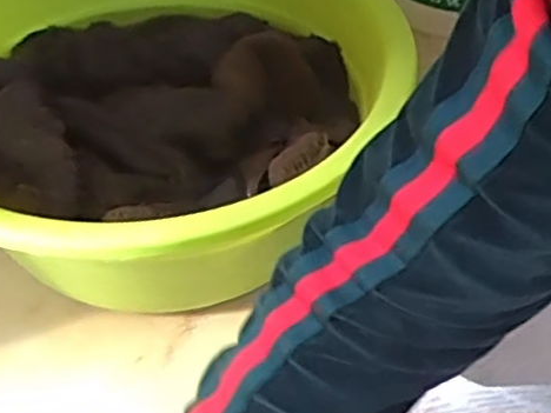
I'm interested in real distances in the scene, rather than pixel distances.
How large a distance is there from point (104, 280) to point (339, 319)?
359mm

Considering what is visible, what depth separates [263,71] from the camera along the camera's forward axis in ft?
2.367

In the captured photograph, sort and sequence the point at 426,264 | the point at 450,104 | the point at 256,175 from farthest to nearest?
the point at 256,175
the point at 426,264
the point at 450,104

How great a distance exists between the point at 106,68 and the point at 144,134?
127 millimetres

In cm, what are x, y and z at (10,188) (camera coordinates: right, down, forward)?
(-22.8, -1.4, 65.8)

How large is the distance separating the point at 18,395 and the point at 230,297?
0.205 meters

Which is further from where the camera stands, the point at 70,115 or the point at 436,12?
the point at 436,12

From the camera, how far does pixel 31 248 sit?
1.785 feet

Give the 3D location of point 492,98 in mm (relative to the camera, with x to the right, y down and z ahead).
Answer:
(74, -37, 255)

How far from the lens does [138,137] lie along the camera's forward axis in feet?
2.268

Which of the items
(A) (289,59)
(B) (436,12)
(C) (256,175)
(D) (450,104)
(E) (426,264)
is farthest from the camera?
(B) (436,12)

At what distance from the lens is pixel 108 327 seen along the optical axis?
69.4 centimetres

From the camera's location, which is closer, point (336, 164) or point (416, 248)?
point (416, 248)

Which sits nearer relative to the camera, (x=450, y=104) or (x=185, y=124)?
(x=450, y=104)

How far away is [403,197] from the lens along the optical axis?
0.296m

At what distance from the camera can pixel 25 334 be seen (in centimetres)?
70.1

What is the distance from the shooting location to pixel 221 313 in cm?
70.5

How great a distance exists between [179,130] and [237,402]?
370 millimetres

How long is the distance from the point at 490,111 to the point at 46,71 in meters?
0.580

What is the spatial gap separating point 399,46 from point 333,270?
16.46 inches

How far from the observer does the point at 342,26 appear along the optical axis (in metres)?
0.783

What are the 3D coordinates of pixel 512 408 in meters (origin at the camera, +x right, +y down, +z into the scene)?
(0.187, 0.159, 0.570)

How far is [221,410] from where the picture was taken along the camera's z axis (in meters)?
0.386
